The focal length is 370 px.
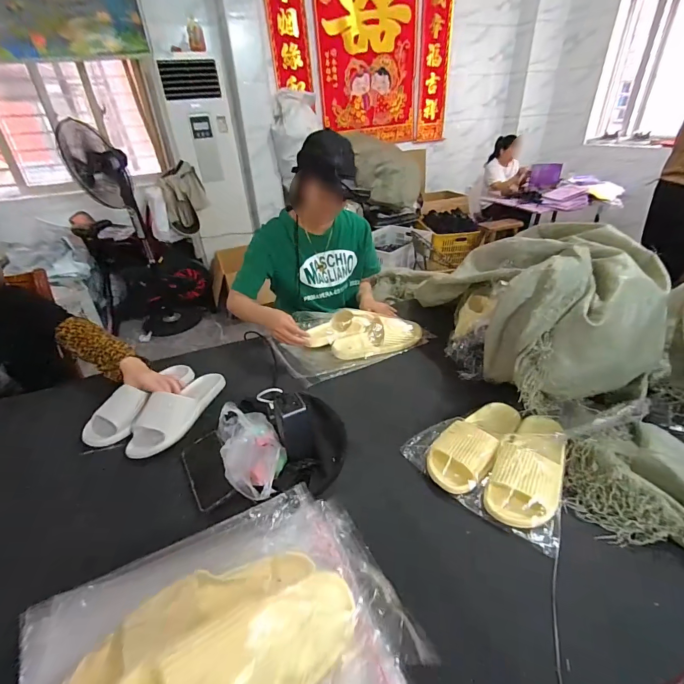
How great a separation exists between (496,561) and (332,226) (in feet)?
3.367

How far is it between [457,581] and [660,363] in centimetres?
58.1

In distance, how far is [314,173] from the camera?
108.3 centimetres

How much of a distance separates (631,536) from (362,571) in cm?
39.7

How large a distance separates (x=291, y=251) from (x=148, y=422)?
67.1cm

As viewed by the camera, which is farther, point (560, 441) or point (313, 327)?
point (313, 327)

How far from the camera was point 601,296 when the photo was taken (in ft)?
2.273

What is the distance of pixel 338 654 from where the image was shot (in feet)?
1.295

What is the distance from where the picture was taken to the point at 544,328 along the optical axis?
0.690 metres

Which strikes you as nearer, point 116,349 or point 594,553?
point 594,553

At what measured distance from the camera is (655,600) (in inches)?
19.33

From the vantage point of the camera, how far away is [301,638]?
1.148ft

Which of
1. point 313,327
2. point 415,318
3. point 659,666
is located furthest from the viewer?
point 415,318

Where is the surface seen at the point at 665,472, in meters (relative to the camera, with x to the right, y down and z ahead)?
(0.516, 0.209, 0.588)

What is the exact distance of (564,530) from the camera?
55.7 centimetres

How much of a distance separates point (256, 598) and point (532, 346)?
0.590 meters

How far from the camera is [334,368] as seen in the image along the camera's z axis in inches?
36.67

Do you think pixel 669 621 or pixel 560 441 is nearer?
pixel 669 621

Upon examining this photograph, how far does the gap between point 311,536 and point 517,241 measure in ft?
2.483

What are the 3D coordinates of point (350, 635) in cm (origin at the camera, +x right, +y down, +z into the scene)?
(0.9, 32.9, 41.3)

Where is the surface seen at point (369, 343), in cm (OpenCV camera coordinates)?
(7.3, 0.3, 98.0)

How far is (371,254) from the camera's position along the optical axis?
1.351 m

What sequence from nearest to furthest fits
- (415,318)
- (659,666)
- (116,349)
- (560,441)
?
(659,666) < (560,441) < (116,349) < (415,318)
